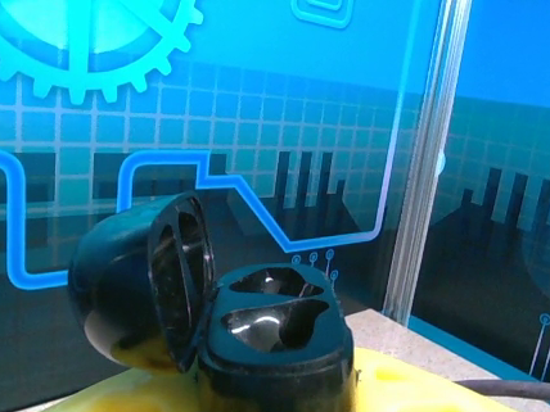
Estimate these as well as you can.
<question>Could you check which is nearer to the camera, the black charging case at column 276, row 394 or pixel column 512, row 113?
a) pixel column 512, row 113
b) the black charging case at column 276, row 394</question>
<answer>b</answer>
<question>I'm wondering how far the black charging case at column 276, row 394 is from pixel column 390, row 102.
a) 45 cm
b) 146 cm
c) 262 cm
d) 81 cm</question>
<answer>d</answer>
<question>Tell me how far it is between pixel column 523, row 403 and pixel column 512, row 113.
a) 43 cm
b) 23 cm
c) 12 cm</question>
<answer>a</answer>
